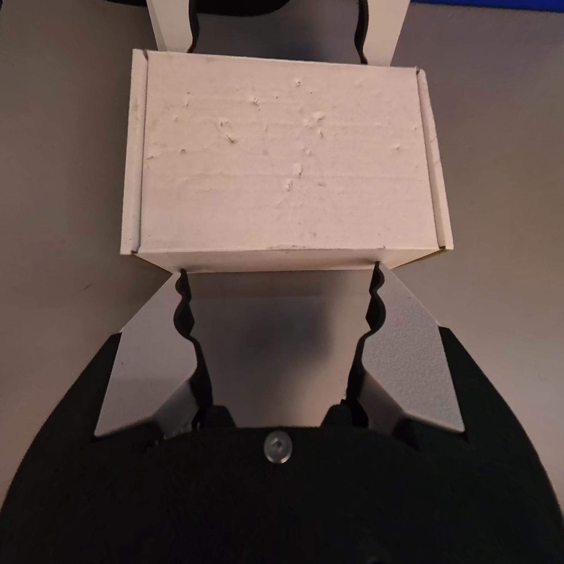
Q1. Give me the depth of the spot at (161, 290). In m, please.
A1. approx. 0.105m

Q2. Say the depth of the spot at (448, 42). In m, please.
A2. approx. 0.205m

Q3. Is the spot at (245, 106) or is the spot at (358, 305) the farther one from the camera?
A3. the spot at (358, 305)

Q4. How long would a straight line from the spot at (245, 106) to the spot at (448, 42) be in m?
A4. approx. 0.220m

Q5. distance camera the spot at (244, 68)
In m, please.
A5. approx. 0.121m

